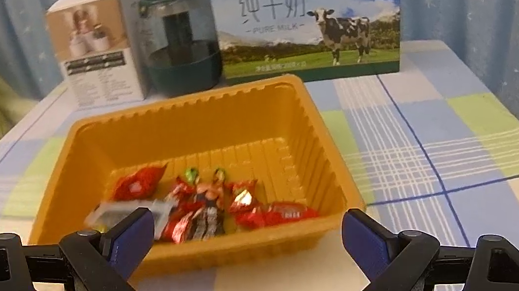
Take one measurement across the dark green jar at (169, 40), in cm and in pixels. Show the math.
True size ~ 11.3 cm
Opposite edges: (142, 46), (216, 32)
Size in the image = sqrt((216 - 142)**2 + (46 - 32)**2) = 75 px
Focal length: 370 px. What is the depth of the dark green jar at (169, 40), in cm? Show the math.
Distance = focal length * true size / size in the image = 370 * 11.3 / 75 = 55.7 cm
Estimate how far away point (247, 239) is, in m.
0.245
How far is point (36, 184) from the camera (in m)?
0.430
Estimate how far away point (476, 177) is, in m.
0.325
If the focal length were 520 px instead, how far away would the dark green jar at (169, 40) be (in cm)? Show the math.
Distance = focal length * true size / size in the image = 520 * 11.3 / 75 = 78.3 cm
